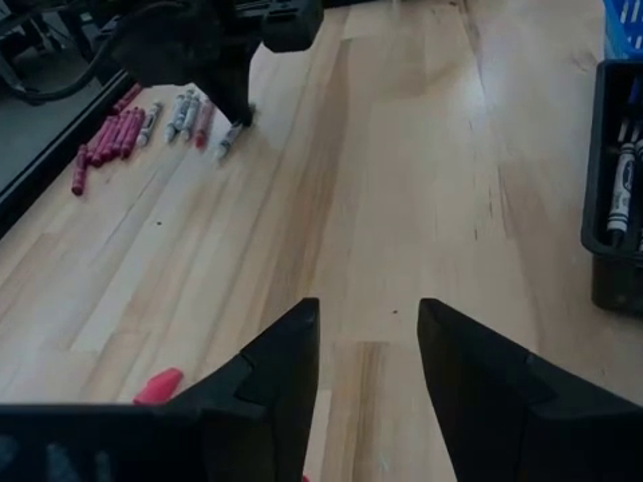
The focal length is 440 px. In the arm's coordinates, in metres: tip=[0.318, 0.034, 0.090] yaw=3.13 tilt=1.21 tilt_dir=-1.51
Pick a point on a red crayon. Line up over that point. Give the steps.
Red crayon: at (158, 388)
Going straight down, the gripper lands at: (412, 471)
Gap right in the image ~ -0.118 m
Gap up in the image ~ 0.045 m
Image right, in the arm's axes = (cos(yaw), sin(yaw)) = (cos(3.13), sin(3.13)) = (-1.000, 0.012)
Image up, in the arm's axes = (-sin(yaw), cos(yaw)) = (-0.012, -1.000)
Move = gap right * image right + gap up * image up = -0.118 * (-1.000, 0.012) + 0.045 * (-0.012, -1.000) = (0.117, -0.046) m
New position = tip + move = (0.318, 0.034) + (0.117, -0.046) = (0.435, -0.012) m
Distance to move = sqrt(0.117**2 + (-0.046)**2) = 0.126 m
Lined up before moving (within 0.02 m)? 0.126 >= 0.02, so no
